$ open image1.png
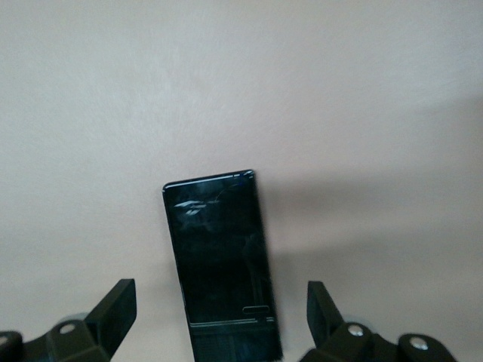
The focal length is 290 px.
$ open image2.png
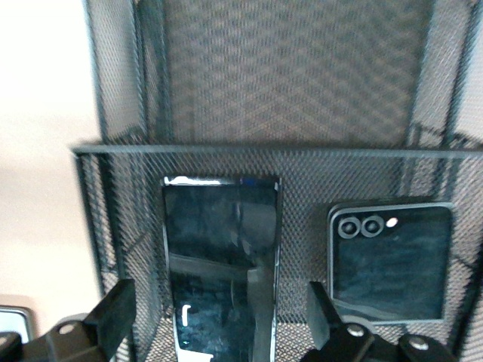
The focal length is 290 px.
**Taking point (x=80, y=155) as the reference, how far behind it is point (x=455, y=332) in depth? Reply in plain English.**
0.048 m, approximately.

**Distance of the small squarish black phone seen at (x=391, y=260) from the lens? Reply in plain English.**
0.185 m or so.

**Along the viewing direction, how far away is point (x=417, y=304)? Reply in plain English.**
Estimated at 0.194 m.

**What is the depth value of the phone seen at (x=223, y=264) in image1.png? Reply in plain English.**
Maybe 0.234 m.

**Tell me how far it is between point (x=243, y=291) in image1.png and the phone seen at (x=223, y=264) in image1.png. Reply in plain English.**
About 0.028 m, straight-line.

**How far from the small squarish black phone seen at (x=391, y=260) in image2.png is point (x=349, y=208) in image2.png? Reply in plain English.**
About 0.047 m apart.

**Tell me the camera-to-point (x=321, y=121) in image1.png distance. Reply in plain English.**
I'd estimate 0.226 m.

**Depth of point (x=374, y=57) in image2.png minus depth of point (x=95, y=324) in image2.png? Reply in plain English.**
0.153 m behind.

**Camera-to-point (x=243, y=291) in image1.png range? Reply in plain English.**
Around 0.237 m.

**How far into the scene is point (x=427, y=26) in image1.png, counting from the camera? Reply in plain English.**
It's 0.219 m away.

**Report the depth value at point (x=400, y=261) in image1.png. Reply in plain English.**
Depth: 0.239 m.

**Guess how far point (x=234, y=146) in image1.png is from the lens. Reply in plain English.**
About 0.228 m from the camera.

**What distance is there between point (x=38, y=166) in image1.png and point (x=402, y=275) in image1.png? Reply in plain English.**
That's roughly 0.307 m.

